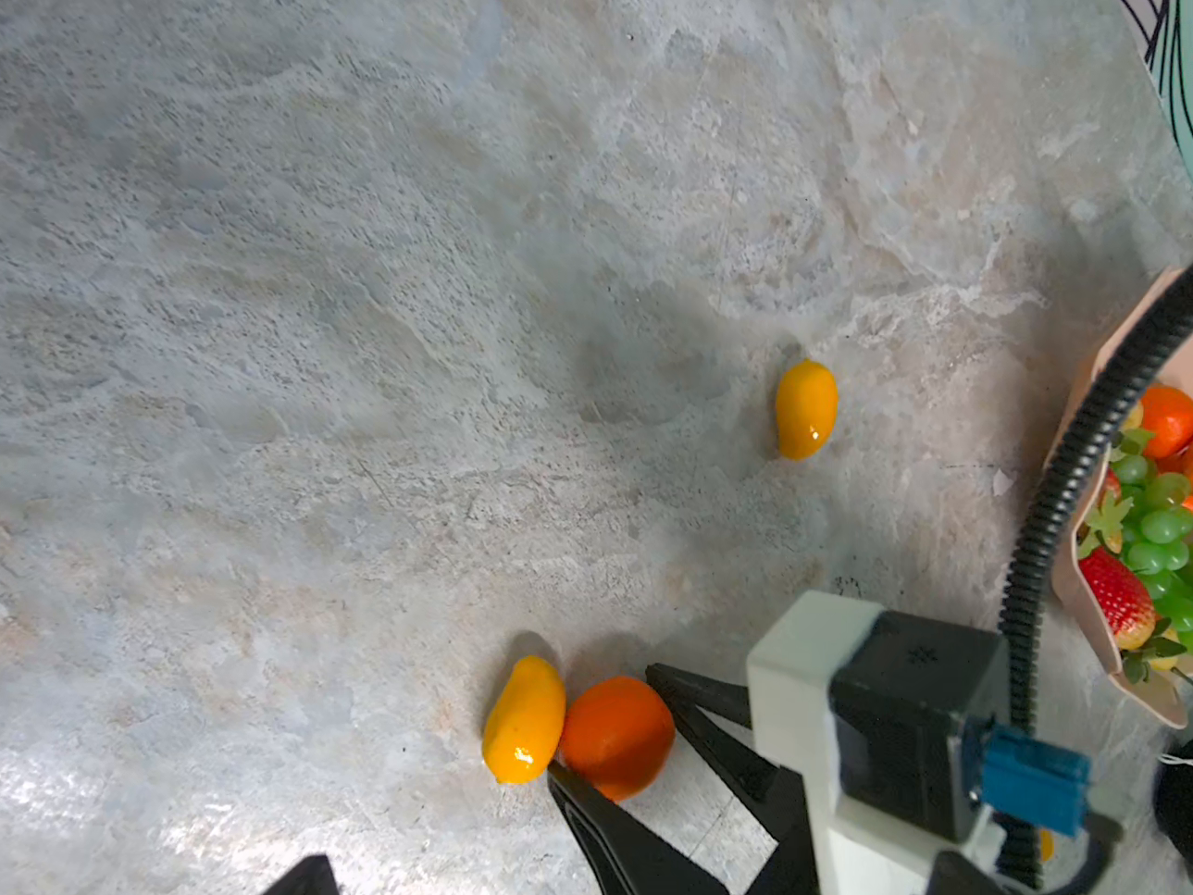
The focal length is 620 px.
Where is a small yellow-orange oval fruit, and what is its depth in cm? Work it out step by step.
Position in the image: (520, 741)
Edges: (494, 706), (558, 740)
Span in the image = √((558 - 494)² + (740 - 706)²) = 72 px
Physical span ≈ 2.4 cm
Depth = focal length · physical span / span in the image = 620 · 2.4 / 72 = 20.7 cm
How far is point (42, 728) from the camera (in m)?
0.164
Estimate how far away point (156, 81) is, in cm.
16.8
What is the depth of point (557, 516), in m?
0.232
